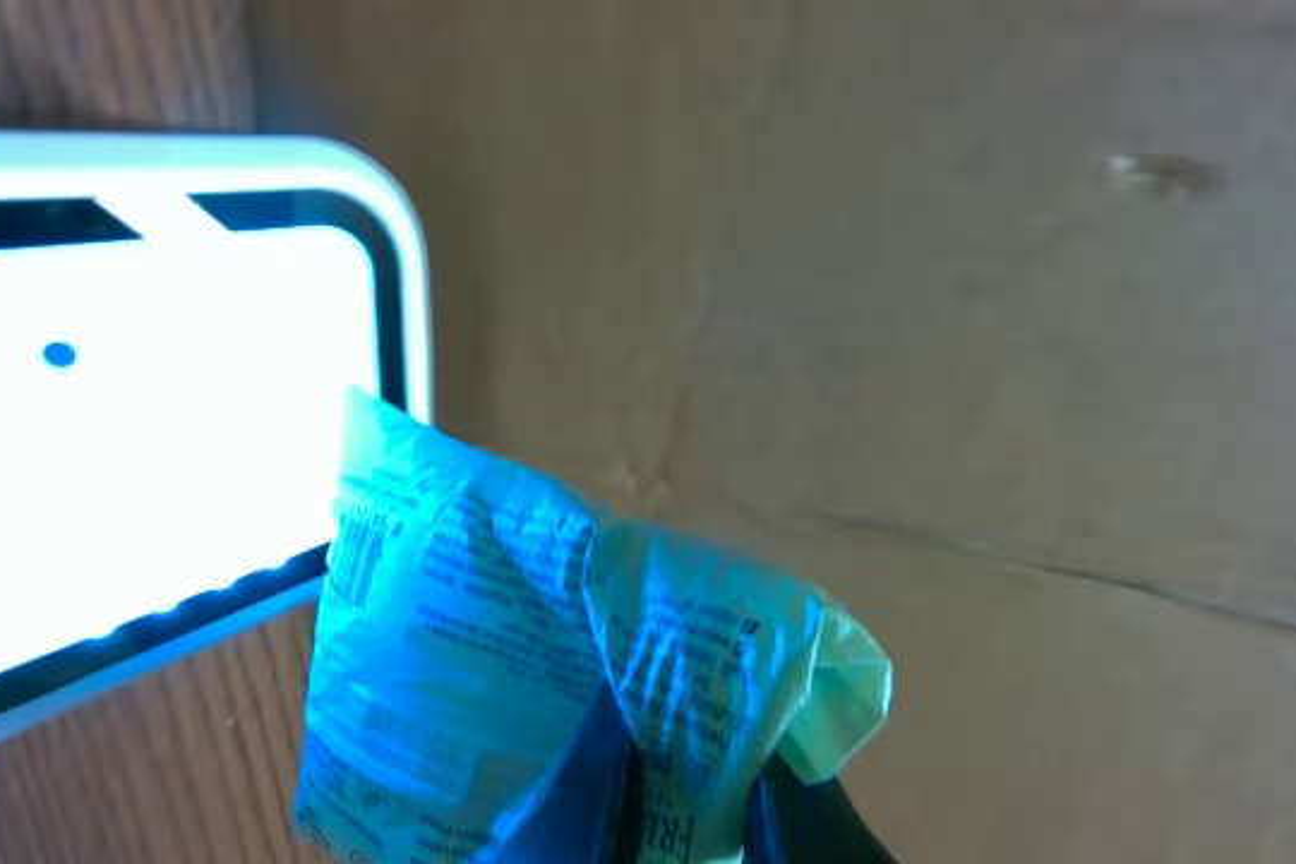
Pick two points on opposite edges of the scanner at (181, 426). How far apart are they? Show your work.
Actual size ≈ 8.4 cm
Edge pixels: (181, 135), (181, 651)
Size in pixels = 651 - 135 = 516 px
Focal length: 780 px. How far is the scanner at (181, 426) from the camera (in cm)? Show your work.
Distance from the camera = focal length * actual size / size in pixels = 780 * 8.4 / 516 = 12.7 cm
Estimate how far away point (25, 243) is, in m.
0.100
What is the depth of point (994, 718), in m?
0.223
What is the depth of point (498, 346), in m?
0.227
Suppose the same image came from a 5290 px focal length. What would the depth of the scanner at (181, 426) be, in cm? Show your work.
Distance from the camera = focal length * actual size / size in pixels = 5290 * 8.4 / 516 = 86.1 cm
